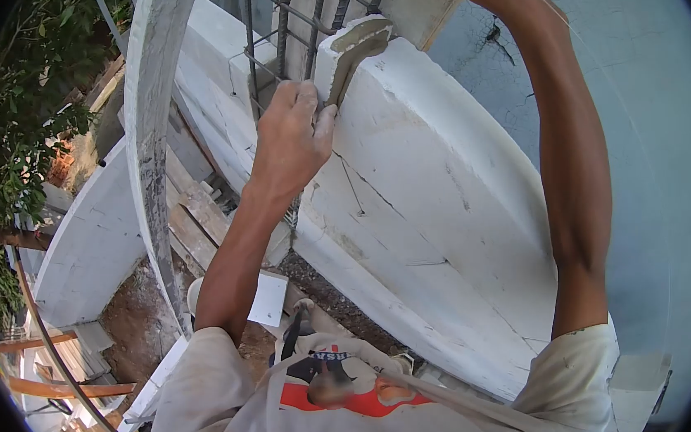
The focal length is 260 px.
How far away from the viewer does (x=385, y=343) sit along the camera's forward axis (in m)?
3.06

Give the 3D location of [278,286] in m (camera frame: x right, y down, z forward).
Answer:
(-0.333, 0.351, 1.211)

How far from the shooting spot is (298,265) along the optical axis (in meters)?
3.09

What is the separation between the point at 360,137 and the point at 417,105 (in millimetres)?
113

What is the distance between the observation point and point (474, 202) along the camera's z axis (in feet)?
0.88

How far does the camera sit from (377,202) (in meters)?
0.45

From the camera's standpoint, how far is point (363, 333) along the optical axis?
2.99m

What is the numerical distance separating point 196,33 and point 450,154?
63.9cm

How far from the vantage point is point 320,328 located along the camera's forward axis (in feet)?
4.44

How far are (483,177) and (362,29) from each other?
197 millimetres

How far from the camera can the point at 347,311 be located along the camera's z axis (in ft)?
10.19

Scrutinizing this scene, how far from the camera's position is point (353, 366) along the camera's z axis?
328mm

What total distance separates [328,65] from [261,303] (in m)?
1.22

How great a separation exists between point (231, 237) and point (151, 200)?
0.368ft

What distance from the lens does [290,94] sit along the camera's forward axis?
261mm

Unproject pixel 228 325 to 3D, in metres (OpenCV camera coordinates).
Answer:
(-0.155, 0.147, 0.291)

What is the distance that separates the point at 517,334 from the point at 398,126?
0.53 m

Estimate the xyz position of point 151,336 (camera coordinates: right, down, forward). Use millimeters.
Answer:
(-2892, 1831, 2637)
